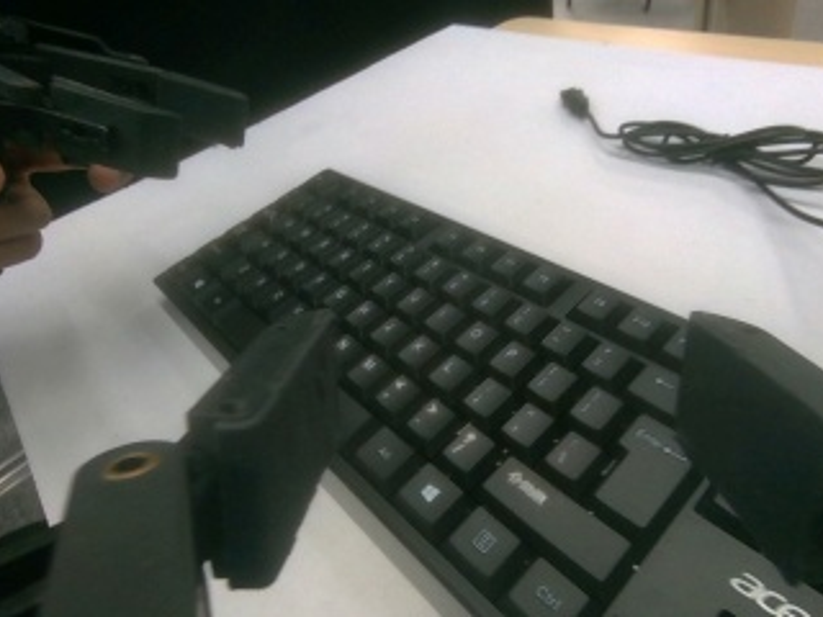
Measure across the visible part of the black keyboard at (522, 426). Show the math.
Physical size ≈ 12.3 cm
Opposite edges: (401, 542), (649, 306)
Size in the image = √((649 - 401)² + (542 - 306)²) = 342 px
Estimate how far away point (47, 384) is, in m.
0.287
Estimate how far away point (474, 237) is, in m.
0.271
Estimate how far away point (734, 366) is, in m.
0.080
